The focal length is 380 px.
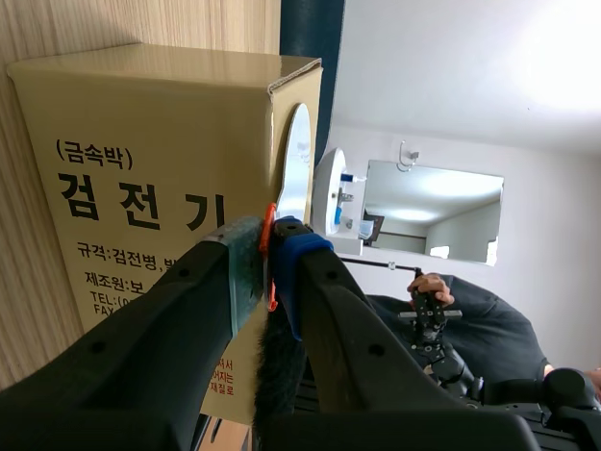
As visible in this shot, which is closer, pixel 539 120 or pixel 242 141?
pixel 242 141

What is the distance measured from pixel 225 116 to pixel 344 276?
0.237 ft

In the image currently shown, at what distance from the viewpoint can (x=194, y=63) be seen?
0.525 ft

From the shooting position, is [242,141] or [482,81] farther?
[482,81]

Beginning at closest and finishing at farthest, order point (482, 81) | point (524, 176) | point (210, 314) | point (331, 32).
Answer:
point (210, 314) → point (331, 32) → point (482, 81) → point (524, 176)

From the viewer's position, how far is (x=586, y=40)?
1.53 m

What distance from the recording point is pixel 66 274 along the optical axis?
188 millimetres

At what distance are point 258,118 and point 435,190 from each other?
9.626ft

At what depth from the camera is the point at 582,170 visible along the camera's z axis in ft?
8.31

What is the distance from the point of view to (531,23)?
1495 millimetres

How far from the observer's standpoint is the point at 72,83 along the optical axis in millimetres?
136

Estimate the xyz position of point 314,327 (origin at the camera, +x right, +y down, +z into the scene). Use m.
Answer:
(0.003, 0.024, 0.087)

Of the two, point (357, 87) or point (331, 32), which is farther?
point (357, 87)

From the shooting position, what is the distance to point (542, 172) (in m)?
2.58

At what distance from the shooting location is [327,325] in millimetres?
77

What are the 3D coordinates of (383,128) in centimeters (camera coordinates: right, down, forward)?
(61.2, -72.0, 277.3)

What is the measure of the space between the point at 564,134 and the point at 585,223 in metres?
0.65

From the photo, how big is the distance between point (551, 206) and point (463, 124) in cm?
85.5

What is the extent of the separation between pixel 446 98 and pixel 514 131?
0.59m

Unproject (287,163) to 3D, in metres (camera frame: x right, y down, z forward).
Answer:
(-0.005, -0.024, 0.145)

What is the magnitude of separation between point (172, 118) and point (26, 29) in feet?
0.24

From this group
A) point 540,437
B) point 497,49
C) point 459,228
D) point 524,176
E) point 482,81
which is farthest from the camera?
point 459,228

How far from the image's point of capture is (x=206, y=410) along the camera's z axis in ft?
0.68
